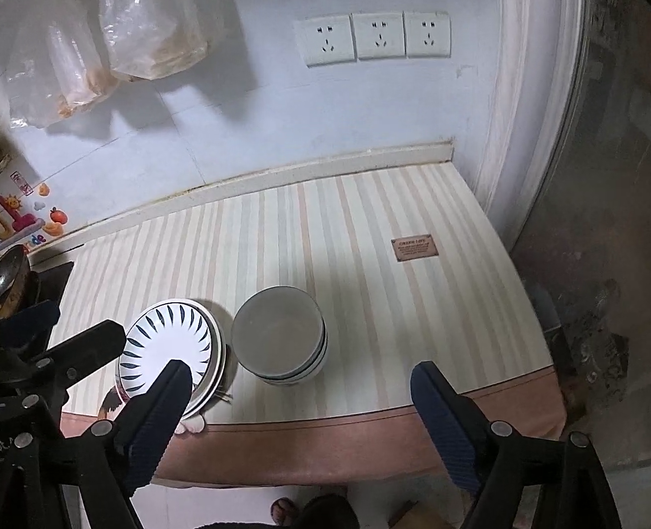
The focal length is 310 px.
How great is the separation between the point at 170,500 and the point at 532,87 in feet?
5.78

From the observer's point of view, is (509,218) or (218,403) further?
(509,218)

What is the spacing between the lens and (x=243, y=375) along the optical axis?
44.7 centimetres

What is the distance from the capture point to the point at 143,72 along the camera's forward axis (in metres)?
0.33

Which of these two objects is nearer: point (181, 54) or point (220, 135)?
point (181, 54)

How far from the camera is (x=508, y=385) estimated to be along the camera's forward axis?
38.2cm

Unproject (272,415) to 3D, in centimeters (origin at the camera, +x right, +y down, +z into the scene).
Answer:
(-7.4, 21.8, 40.6)

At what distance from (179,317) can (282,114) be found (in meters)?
0.43

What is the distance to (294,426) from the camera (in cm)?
39.4

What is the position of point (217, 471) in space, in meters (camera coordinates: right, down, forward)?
(-0.154, 0.304, 0.360)

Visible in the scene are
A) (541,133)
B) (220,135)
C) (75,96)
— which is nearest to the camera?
(75,96)

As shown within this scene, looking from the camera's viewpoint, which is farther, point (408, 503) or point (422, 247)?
point (408, 503)

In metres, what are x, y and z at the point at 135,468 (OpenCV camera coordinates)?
(-0.050, 0.055, 0.058)

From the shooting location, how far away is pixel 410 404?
39.4 centimetres

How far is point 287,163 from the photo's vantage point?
0.66 m

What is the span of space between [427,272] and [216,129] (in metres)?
0.49

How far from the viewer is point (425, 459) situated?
34.5 centimetres

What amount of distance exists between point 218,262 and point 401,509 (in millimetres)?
1033

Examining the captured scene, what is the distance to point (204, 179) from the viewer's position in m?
0.66

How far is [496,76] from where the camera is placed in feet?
1.42

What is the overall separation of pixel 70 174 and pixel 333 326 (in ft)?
2.31

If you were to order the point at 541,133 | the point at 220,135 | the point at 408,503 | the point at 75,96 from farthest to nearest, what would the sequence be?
the point at 408,503 → the point at 220,135 → the point at 541,133 → the point at 75,96

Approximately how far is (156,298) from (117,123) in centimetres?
37.9
